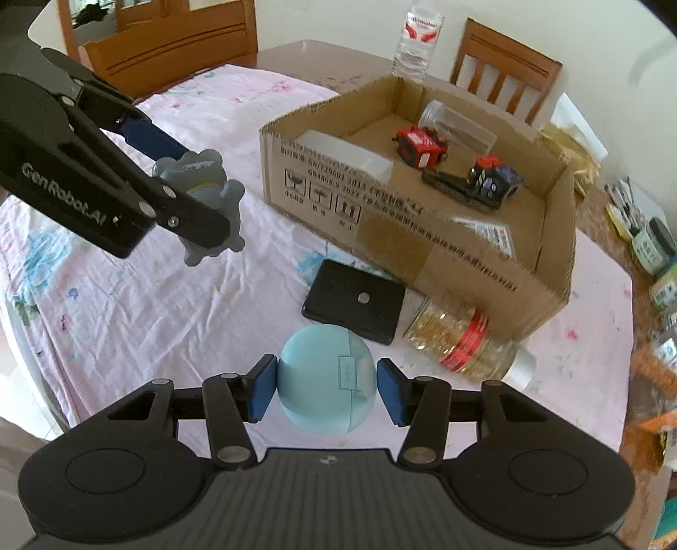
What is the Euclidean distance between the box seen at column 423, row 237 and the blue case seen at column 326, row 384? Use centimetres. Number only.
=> 12
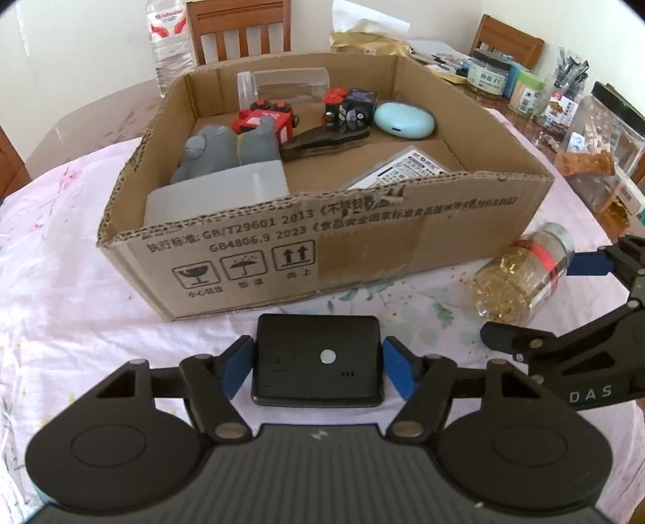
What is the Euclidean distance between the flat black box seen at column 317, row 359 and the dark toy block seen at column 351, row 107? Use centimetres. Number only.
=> 23
